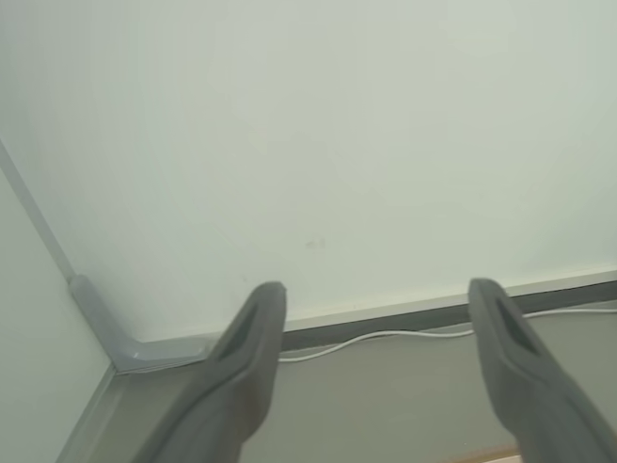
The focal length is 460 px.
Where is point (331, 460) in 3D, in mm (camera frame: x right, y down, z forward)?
(32, 328, 643)

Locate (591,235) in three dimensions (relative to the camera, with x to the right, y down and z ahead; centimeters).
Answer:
(48.7, 0.5, 72.8)

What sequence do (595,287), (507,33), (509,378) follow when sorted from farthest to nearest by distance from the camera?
(595,287) → (507,33) → (509,378)

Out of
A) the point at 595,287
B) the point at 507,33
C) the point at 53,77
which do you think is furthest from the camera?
the point at 595,287

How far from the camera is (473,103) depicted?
2.091ft

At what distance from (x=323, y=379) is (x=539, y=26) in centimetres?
63.4

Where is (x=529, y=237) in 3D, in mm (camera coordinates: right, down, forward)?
(375, 8, 738)

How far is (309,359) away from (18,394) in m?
0.429

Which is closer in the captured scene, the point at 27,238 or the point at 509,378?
the point at 509,378

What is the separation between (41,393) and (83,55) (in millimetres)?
463

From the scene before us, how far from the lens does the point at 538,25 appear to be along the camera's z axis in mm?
579

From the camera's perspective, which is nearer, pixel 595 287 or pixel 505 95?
pixel 505 95

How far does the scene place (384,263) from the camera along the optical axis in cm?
78.2

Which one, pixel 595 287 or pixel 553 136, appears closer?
pixel 553 136

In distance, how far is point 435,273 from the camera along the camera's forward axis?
78.6cm

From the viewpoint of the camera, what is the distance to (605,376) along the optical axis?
637mm

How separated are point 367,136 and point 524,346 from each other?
0.619 meters

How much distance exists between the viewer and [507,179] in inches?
27.14

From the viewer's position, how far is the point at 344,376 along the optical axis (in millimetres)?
779

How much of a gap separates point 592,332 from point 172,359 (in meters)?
0.738

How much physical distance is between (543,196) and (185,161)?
554 millimetres

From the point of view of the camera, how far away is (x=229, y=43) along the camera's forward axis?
63.1 cm

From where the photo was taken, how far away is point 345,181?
71.2cm
